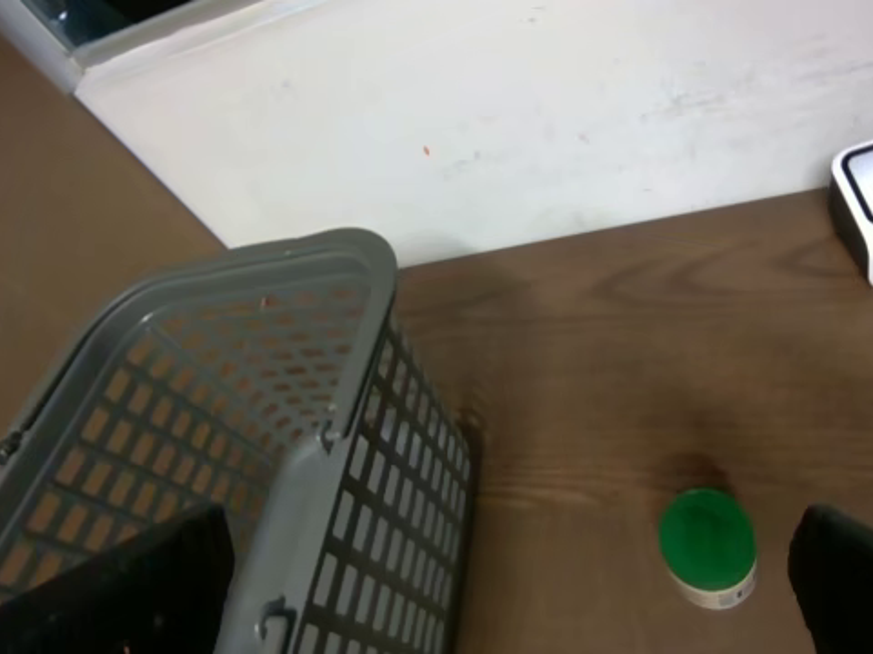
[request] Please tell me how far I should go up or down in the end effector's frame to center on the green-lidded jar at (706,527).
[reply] Down by 23.8 cm.
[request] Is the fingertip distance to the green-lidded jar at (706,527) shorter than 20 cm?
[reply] No.
